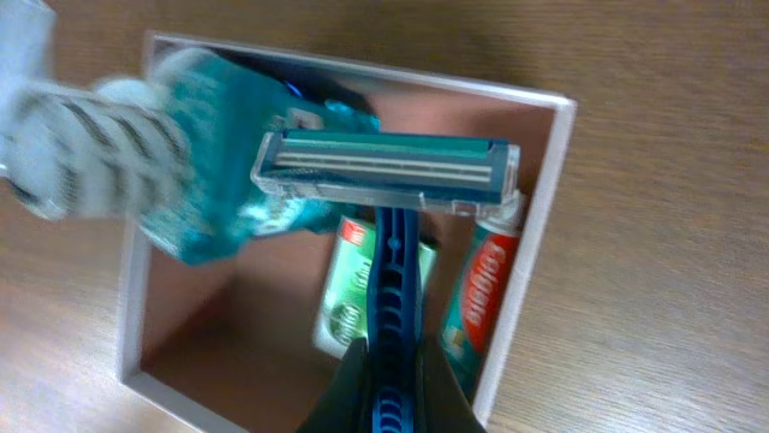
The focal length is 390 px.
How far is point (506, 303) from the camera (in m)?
0.146
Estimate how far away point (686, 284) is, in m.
0.198
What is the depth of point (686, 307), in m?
0.199
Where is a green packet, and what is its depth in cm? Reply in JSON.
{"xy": [340, 322], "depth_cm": 24.0}
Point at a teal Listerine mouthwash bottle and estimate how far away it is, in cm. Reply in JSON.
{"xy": [139, 149], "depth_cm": 10.4}
